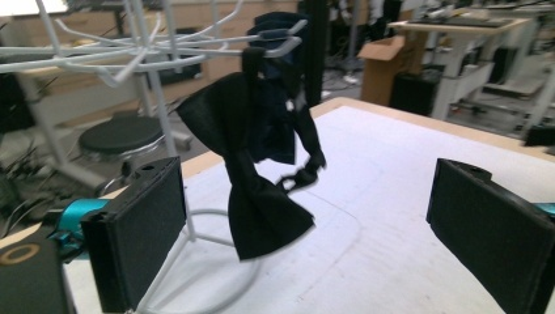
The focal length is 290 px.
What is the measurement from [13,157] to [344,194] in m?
2.189

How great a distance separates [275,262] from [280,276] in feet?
0.058

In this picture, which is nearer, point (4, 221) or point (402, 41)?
point (4, 221)

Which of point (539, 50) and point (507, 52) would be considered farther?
point (539, 50)

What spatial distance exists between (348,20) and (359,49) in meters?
0.358

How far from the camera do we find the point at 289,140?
228 millimetres

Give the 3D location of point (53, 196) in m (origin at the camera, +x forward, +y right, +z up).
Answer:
(1.401, -1.118, -0.198)

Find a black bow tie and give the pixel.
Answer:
(253,170)

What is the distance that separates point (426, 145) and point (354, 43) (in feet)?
10.473

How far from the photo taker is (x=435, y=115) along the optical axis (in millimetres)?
1966

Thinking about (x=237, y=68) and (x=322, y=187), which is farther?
(x=237, y=68)

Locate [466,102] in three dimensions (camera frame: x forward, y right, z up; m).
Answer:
(2.191, 1.466, 0.423)

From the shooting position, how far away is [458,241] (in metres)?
0.085

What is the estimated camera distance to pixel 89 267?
280 millimetres

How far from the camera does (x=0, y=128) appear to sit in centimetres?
202.2

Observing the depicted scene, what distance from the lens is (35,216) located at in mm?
1286

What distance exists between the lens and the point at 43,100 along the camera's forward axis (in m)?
1.411

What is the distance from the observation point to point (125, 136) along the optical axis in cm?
104.8
